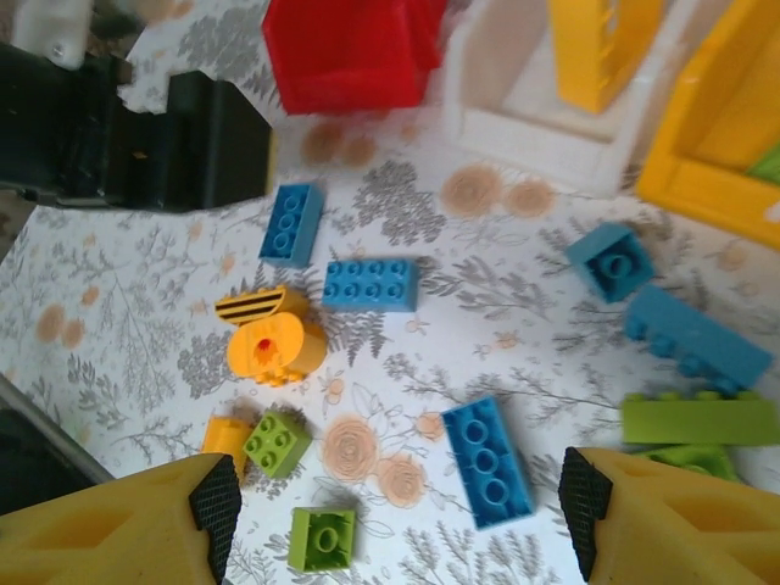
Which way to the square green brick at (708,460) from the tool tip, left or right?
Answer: right
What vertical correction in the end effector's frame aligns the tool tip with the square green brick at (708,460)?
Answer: down 9.2 cm
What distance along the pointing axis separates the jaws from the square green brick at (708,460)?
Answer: ~9.5 cm
